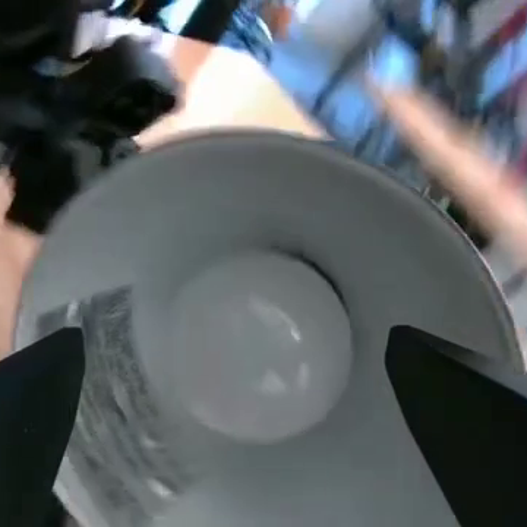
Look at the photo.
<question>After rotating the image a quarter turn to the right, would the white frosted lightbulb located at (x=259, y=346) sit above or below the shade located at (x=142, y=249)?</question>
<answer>Below.</answer>
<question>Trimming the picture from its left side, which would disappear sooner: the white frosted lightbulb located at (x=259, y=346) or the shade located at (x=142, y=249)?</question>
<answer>The shade.</answer>
